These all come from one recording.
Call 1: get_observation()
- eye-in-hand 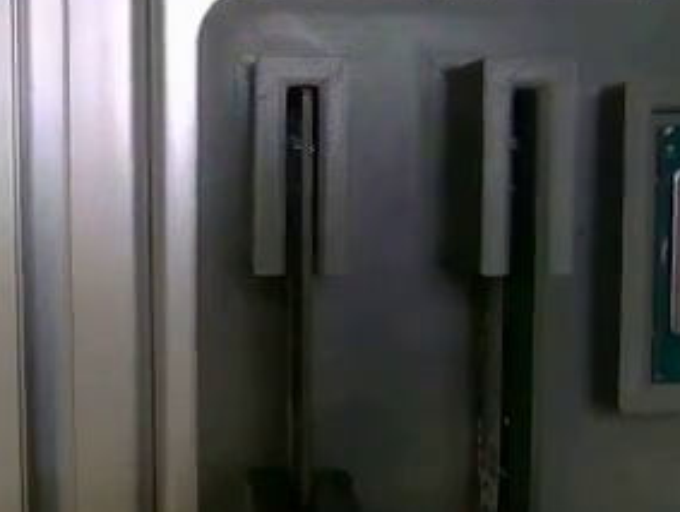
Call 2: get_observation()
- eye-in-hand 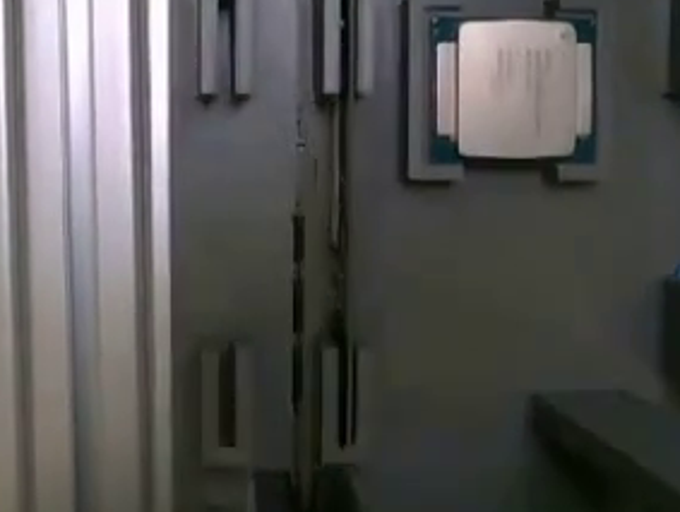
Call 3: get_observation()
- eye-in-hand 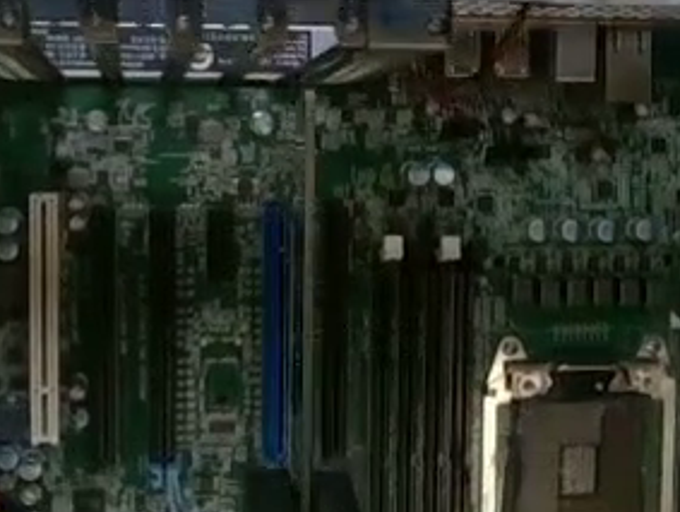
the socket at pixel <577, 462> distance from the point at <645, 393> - 0.037 m
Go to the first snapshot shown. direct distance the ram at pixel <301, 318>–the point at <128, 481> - 0.051 m
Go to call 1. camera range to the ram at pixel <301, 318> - 0.162 m
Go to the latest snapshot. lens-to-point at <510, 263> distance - 0.361 m
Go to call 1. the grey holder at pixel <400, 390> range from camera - 0.176 m
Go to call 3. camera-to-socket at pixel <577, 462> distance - 0.372 m
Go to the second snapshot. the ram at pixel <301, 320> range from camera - 0.295 m
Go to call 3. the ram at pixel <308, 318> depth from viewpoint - 0.344 m
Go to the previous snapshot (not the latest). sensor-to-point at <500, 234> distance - 0.311 m
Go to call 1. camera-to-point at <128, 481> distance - 0.180 m
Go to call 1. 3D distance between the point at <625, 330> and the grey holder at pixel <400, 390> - 0.040 m
